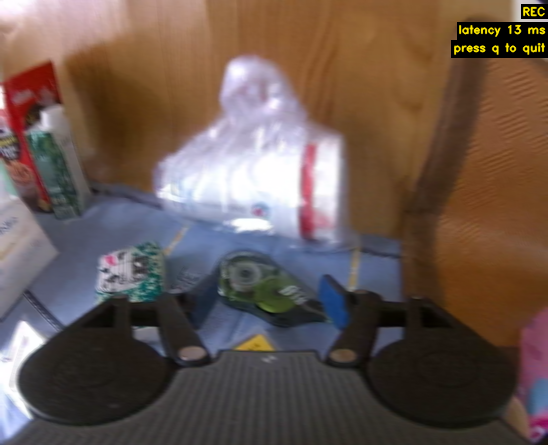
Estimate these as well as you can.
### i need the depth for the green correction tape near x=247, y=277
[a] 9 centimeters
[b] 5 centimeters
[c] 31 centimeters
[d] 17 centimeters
d

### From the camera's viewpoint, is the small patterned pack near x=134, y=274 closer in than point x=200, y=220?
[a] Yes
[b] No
a

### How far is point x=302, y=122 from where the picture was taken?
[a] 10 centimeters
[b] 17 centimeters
b

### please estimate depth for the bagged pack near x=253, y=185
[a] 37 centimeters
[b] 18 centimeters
b

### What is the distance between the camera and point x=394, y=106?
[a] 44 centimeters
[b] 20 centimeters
b

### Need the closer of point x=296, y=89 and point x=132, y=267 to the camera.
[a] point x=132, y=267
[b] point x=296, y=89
a

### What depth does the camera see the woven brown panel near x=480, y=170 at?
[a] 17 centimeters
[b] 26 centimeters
a

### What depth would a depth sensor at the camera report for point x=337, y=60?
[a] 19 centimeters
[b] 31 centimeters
a

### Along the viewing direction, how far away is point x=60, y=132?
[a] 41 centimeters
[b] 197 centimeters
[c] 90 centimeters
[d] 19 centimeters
d

